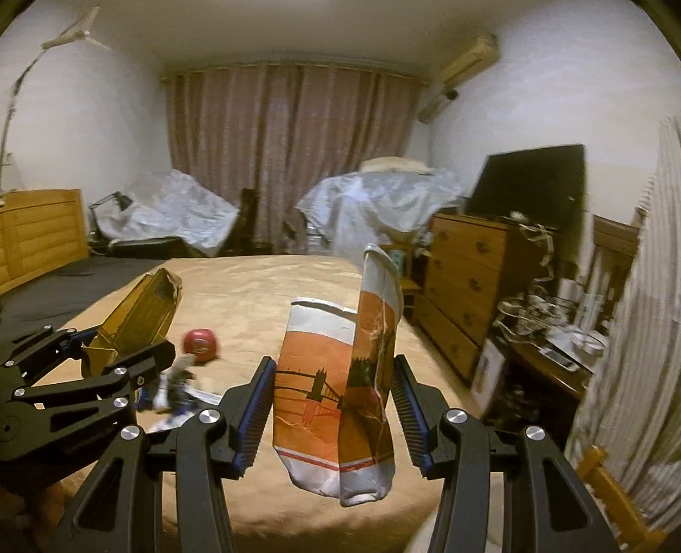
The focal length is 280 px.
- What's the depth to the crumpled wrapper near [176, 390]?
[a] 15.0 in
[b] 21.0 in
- a
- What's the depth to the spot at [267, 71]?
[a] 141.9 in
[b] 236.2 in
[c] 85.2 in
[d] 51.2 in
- c
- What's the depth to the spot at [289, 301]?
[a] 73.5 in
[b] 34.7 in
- b
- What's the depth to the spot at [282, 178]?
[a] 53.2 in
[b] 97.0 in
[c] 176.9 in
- b
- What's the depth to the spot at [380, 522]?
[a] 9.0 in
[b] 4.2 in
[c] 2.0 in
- a
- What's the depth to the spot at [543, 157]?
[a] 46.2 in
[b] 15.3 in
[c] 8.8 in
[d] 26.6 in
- a
